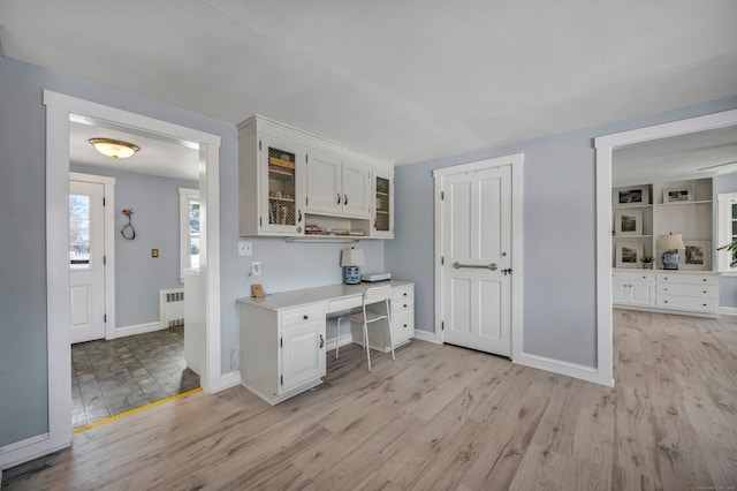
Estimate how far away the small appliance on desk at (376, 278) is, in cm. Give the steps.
Edges: (361, 278), (391, 277)
True size: about 38.6 cm
Size in the image = sqrt((391 - 361)^2 + (278 - 277)^2) = 30 px
Focal length: about 310 px
Depth = focal length * true size / size in the image = 310 * 38.6 / 30 = 398.9 cm
